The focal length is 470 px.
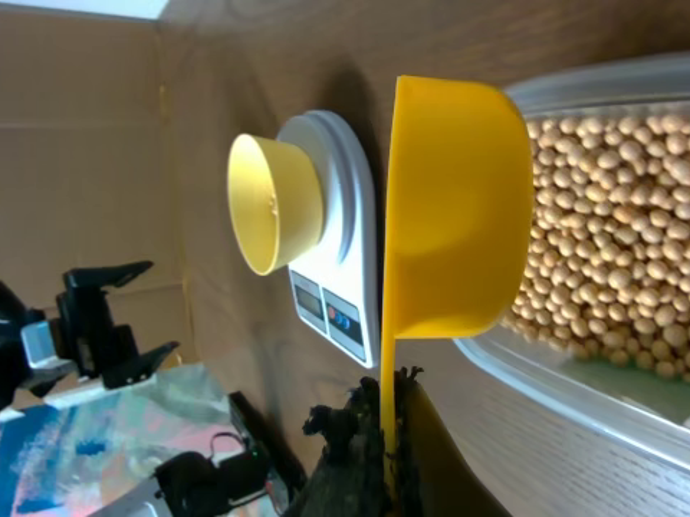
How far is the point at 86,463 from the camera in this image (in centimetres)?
116.5

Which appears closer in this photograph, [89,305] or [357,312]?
[357,312]

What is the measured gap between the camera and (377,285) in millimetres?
397

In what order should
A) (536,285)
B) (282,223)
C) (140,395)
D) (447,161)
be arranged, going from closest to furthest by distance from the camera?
(447,161), (536,285), (282,223), (140,395)

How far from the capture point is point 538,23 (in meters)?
0.230

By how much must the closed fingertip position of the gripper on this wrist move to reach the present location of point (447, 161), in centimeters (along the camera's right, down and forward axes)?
(1.6, -5.4, 0.1)

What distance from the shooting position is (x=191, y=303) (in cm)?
116.5

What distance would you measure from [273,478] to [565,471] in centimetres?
52.7

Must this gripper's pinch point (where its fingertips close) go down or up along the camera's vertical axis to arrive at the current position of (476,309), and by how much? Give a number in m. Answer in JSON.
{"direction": "up", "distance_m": 0.023}

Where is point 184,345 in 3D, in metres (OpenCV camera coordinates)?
(-0.400, 0.219, 1.200)

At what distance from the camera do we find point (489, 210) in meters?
0.096

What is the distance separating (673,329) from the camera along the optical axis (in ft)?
0.524

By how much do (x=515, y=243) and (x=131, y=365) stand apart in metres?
0.523

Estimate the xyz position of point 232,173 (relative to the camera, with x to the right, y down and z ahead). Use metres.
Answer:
(-0.103, -0.079, 0.437)

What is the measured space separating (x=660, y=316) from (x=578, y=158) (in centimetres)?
6.4

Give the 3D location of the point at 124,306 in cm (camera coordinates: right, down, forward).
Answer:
(-51.1, 11.2, 111.7)

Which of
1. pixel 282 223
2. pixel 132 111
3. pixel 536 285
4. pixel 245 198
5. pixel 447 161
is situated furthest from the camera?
pixel 132 111

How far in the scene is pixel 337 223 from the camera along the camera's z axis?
37.6cm

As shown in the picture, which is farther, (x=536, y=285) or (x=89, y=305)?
(x=89, y=305)

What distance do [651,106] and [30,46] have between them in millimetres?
1133

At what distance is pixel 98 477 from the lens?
1.180 metres

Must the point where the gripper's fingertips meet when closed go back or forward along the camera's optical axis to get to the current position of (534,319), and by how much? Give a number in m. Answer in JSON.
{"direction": "forward", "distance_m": 0.102}

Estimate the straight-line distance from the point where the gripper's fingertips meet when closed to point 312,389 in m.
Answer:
0.496

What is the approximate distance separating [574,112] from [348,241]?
0.239m

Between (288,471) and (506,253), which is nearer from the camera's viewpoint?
(506,253)

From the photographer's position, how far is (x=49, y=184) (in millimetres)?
1000

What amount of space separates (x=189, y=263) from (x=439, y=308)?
42.38 inches
